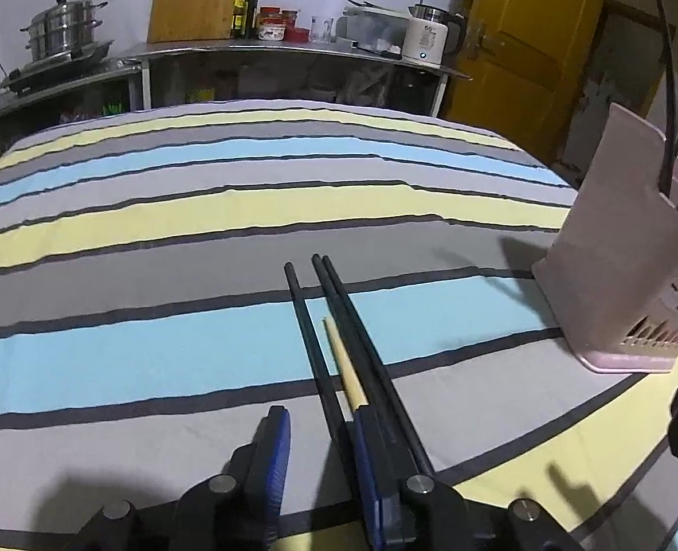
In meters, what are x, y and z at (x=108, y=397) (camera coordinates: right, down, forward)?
(-0.091, 0.045, 0.111)

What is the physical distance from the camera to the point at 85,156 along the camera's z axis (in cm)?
25.8

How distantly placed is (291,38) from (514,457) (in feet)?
4.666

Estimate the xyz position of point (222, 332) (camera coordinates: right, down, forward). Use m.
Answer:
(-0.050, 0.024, 0.145)

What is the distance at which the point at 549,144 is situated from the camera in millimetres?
1640

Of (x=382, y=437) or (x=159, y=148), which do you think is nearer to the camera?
(x=382, y=437)

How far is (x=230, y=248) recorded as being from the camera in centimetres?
18.6

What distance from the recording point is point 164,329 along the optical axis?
0.461ft

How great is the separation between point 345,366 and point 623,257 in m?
0.163

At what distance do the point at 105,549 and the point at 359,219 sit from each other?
213mm

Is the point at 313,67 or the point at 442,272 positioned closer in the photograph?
the point at 442,272

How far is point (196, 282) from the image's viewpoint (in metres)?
0.163

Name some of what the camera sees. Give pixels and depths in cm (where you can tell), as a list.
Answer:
- striped tablecloth [157,246]: 17.8 cm
- yellow door [529,39]
- steel counter [271,49]: 86.9 cm
- pink utensil basket [633,269]

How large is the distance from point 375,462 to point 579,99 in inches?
148.02

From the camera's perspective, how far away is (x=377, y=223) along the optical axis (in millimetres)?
226

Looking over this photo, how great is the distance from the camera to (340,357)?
0.145 metres

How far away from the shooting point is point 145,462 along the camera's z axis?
97 millimetres

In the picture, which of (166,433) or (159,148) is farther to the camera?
(159,148)
